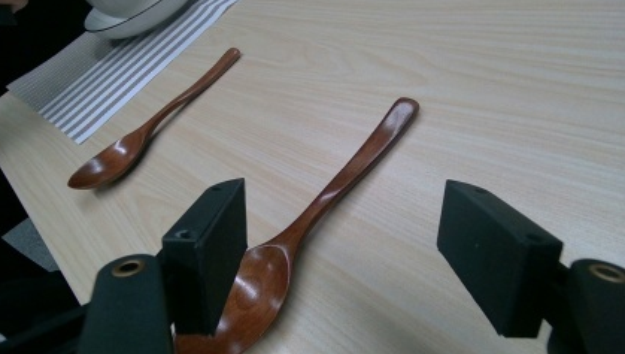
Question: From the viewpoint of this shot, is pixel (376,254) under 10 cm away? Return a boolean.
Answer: false

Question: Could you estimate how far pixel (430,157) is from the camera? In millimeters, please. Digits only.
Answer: 177

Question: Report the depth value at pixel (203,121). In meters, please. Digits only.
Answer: 0.268

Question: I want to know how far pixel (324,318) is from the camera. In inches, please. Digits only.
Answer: 5.8

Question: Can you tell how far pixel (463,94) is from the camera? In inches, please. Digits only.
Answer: 7.6

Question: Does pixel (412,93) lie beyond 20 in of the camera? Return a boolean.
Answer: false

